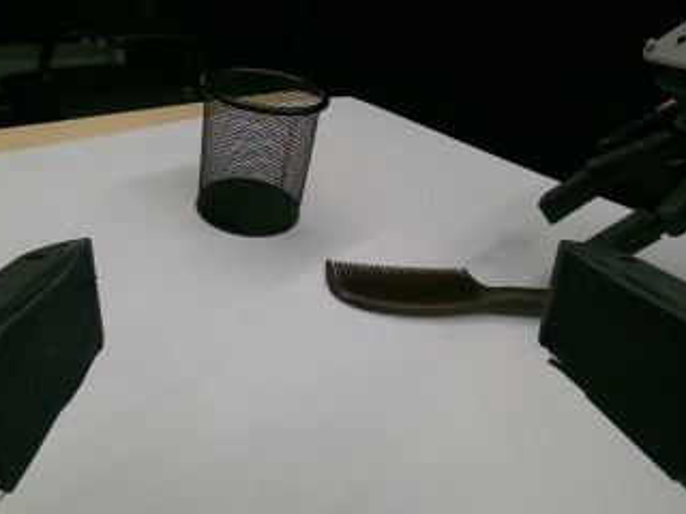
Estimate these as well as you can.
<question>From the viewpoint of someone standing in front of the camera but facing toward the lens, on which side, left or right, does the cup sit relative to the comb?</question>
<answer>Right.</answer>
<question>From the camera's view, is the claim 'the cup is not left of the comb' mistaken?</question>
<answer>Yes.</answer>
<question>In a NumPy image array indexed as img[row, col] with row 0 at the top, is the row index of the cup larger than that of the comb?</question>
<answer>No.</answer>
